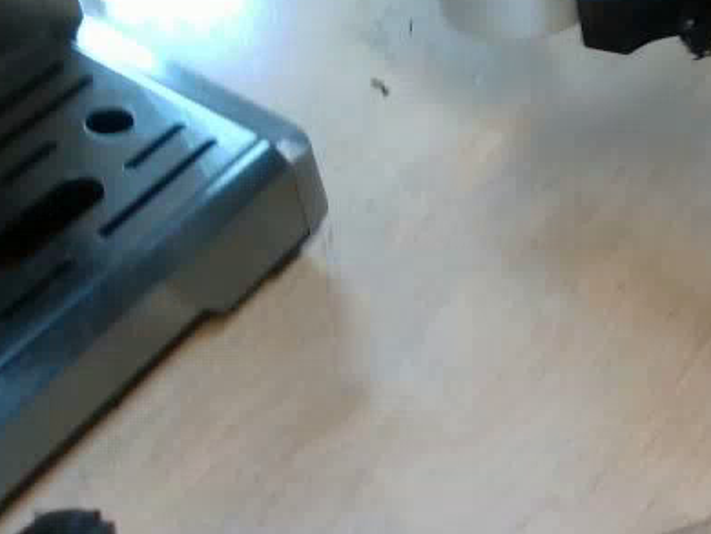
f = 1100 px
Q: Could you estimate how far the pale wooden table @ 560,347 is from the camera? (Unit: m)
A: 0.450 m.
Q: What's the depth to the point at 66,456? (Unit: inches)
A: The depth is 16.0 in.
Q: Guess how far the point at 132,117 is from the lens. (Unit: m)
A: 0.453 m from the camera.
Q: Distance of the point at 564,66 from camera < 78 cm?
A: yes
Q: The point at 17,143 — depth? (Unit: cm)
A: Close to 43.8 cm.
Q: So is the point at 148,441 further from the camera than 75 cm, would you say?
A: no
